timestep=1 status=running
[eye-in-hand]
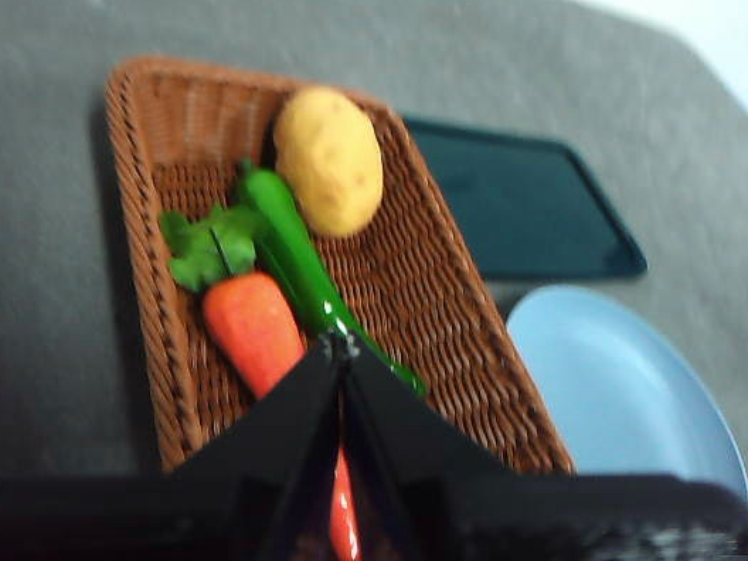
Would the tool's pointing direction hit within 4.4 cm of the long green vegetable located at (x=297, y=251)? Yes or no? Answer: no
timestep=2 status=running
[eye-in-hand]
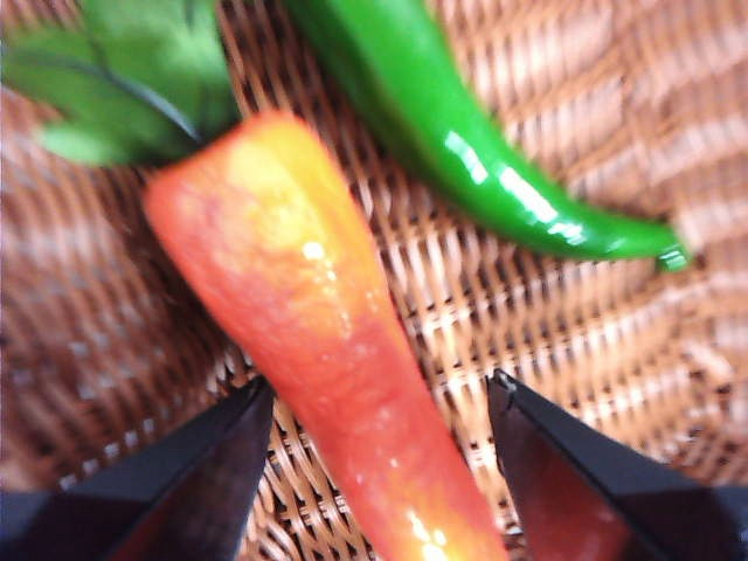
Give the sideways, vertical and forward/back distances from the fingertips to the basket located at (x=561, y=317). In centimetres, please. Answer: right: 5.3 cm / up: 0.6 cm / forward: 3.0 cm
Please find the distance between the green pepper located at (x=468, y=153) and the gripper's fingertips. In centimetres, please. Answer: 6.1 cm
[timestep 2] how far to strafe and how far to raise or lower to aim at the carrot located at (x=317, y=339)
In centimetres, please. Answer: left: 1.4 cm / up: 2.0 cm
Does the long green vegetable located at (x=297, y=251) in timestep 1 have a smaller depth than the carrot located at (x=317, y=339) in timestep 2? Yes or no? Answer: no
